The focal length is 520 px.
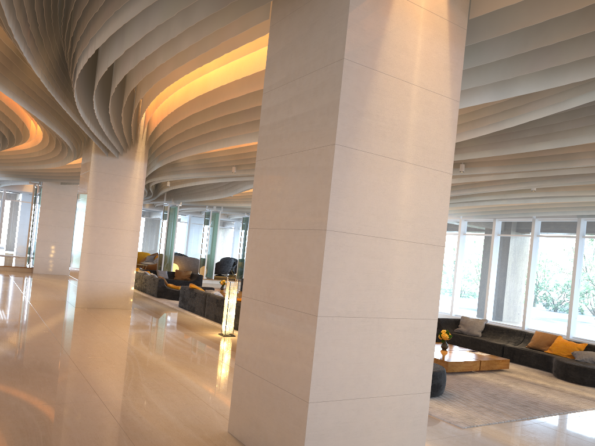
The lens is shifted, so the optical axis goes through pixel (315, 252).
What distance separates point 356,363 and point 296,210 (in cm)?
128

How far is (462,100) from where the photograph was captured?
18.9 ft

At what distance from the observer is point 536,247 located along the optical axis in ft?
50.2

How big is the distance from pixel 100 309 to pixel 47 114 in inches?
187

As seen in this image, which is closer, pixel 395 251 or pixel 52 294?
pixel 395 251

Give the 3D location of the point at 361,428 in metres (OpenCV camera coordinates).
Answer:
(0.36, 1.36, 3.99)

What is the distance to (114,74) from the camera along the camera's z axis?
716 centimetres

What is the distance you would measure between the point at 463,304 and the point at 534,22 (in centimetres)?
1406

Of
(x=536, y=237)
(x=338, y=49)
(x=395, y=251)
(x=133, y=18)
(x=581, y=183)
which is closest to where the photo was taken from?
(x=338, y=49)

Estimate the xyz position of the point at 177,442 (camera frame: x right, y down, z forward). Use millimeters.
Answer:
(-1164, 1601, 4352)

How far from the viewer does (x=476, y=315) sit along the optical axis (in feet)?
55.5

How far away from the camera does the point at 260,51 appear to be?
646 centimetres

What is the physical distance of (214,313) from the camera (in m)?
11.6

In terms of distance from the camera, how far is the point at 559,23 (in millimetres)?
4304

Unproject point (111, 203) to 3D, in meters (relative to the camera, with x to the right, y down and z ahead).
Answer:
(-4.75, -1.14, 11.98)

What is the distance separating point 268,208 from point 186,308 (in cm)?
925

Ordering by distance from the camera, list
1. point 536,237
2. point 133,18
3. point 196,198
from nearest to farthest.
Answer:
point 133,18 → point 536,237 → point 196,198

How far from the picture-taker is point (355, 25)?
377cm

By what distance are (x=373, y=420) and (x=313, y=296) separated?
3.75 ft

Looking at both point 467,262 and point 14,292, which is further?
point 467,262

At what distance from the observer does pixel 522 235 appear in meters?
15.7

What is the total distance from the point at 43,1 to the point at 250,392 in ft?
13.6

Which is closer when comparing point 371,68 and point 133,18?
point 371,68
